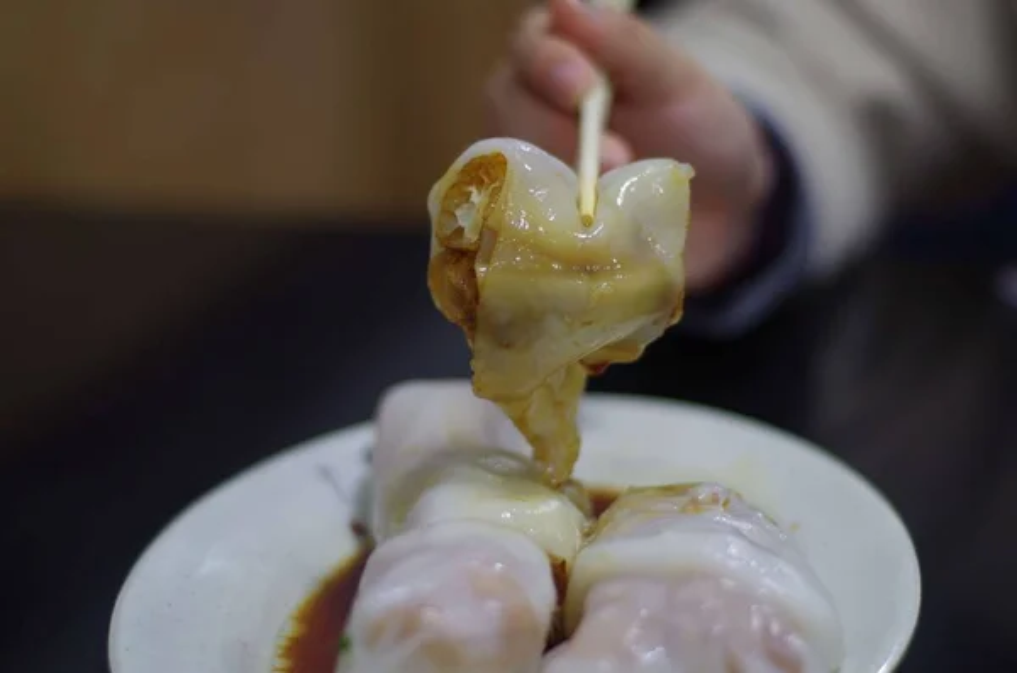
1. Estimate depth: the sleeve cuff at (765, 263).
That's 69.2 cm.
